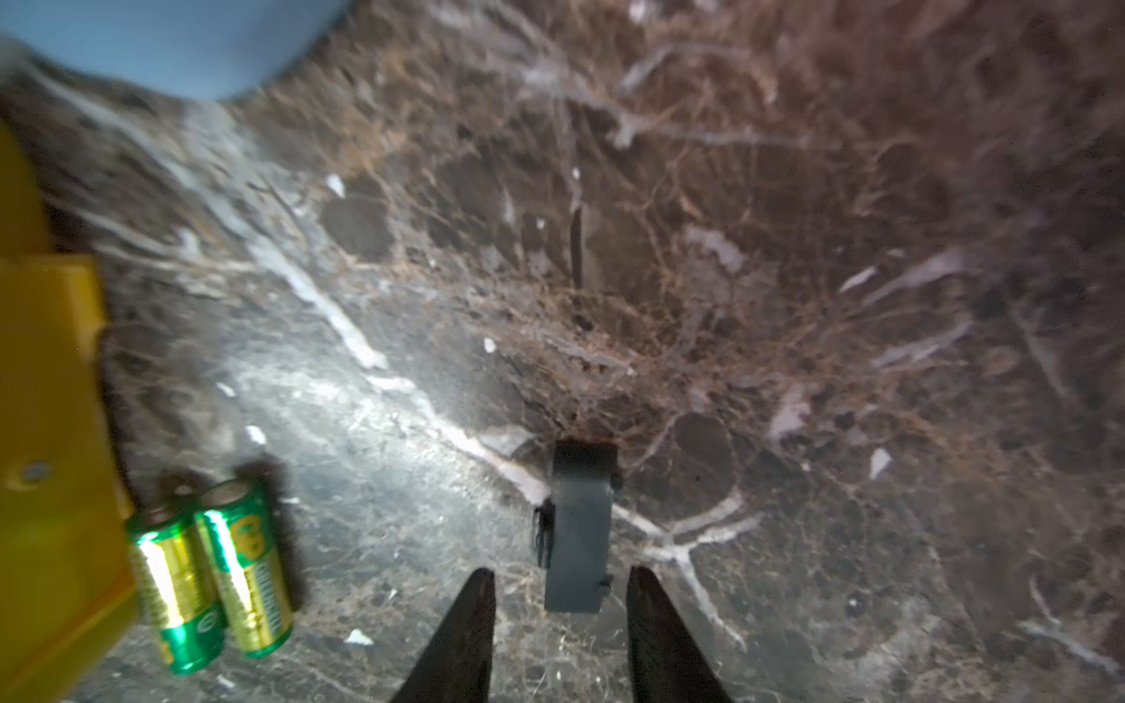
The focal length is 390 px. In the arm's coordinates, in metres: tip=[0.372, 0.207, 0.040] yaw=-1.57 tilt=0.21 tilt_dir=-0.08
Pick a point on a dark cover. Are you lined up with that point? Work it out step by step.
Dark cover: pixel (578, 516)
Going straight down, the gripper lands at: (559, 535)
Error right in the picture ≈ 0.005 m
Error up in the picture ≈ 0.006 m
Picture right, in the arm's axes = (cos(yaw), sin(yaw)) = (cos(-1.57), sin(-1.57)) = (0.001, -1.000)
Picture up, in the arm's axes = (-sin(yaw), cos(yaw)) = (1.000, 0.001)
Move = error right × picture right + error up × picture up = 0.005 × (0.001, -1.000) + 0.006 × (1.000, 0.001) = (0.006, -0.005) m
Target = tip + move = (0.372, 0.207) + (0.006, -0.005) = (0.378, 0.202) m
Length of the move = √(0.006² + (-0.005)²) = 0.008 m
Lined up (within 0.02 m)? 0.008 < 0.02, so yes
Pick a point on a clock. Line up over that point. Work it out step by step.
Clock: pixel (171, 42)
Going straight down, the gripper lands at: (559, 535)
Error right in the picture ≈ -0.056 m
Error up in the picture ≈ 0.099 m
Picture right, in the arm's axes = (cos(yaw), sin(yaw)) = (cos(-1.57), sin(-1.57)) = (0.001, -1.000)
Picture up, in the arm's axes = (-sin(yaw), cos(yaw)) = (1.000, 0.001)
Move = error right × picture right + error up × picture up = -0.056 × (0.001, -1.000) + 0.099 × (1.000, 0.001) = (0.099, 0.056) m
Target = tip + move = (0.372, 0.207) + (0.099, 0.056) = (0.471, 0.263) m
Length of the move = √(0.099² + 0.056²) = 0.114 m
Already lined up (within 0.02 m)? 0.114 ≥ 0.02, so no
